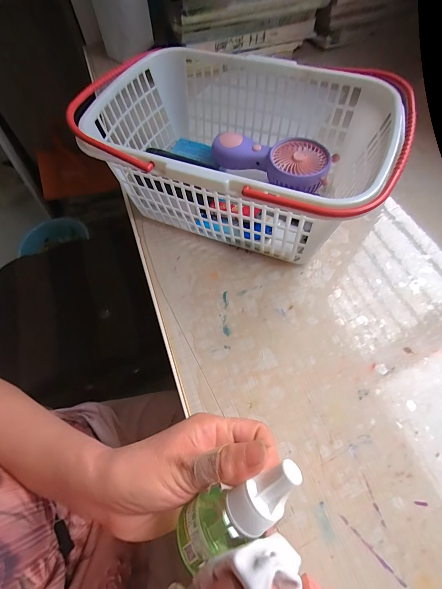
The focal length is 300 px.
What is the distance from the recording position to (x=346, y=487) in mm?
227

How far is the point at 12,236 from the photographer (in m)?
1.436

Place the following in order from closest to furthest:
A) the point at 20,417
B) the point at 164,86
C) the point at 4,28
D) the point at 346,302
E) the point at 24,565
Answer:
the point at 24,565 < the point at 20,417 < the point at 346,302 < the point at 164,86 < the point at 4,28

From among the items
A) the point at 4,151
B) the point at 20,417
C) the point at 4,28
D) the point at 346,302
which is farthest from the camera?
the point at 4,151

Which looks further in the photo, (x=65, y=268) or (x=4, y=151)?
(x=4, y=151)

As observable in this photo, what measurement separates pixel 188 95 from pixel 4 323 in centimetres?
70.8

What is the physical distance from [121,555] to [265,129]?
1.620ft

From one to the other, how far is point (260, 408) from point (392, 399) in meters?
0.114

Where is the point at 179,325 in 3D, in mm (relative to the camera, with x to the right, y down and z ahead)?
(-41, 31, 297)

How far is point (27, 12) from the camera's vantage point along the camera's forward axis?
601 mm

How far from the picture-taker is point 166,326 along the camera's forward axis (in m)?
0.299

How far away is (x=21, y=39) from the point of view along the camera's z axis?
0.738 m

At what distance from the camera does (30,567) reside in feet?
0.659

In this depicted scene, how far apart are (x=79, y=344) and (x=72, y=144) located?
594 millimetres

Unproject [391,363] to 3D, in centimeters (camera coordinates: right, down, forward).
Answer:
(15.5, 6.3, 27.0)

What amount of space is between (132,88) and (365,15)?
1.468 feet

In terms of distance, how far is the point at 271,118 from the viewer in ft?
1.126

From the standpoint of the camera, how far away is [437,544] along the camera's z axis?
0.208 metres

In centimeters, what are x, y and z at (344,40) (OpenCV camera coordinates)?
(21.5, -44.3, 51.6)

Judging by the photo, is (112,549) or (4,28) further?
(4,28)

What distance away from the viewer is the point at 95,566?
28.4cm

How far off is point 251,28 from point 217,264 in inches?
15.71

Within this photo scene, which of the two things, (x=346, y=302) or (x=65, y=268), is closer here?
(x=346, y=302)
